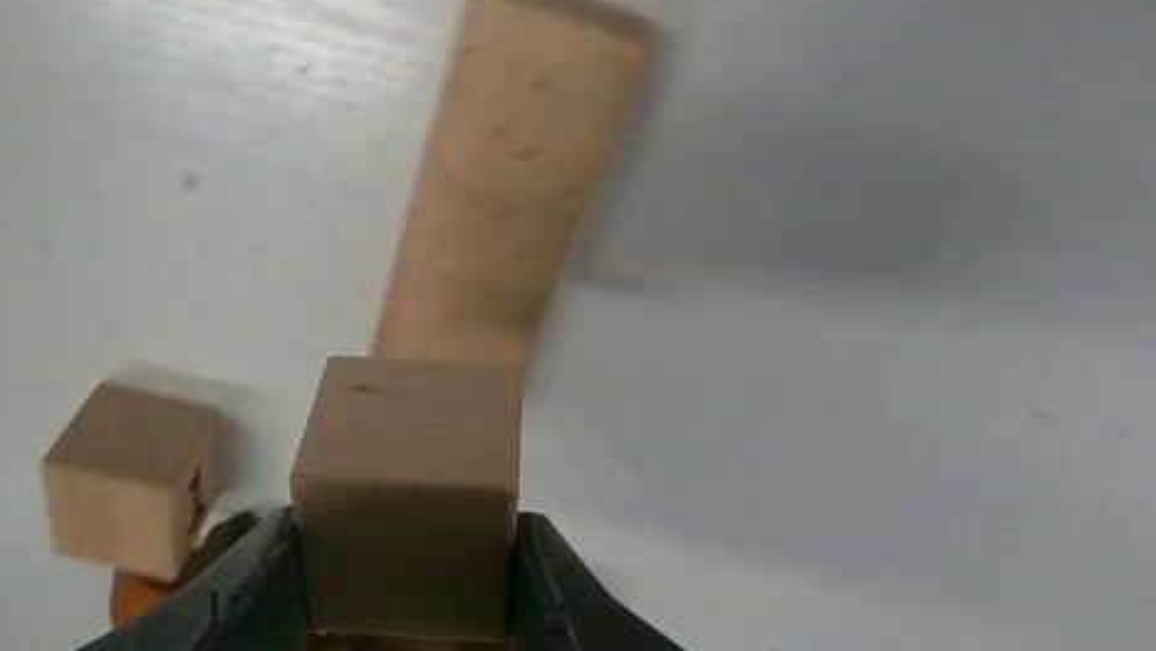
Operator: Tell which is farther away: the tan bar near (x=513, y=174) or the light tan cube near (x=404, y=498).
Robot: The tan bar
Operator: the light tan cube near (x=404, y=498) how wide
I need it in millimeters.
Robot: 29 mm
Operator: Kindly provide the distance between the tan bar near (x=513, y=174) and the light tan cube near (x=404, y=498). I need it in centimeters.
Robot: 7.0 cm
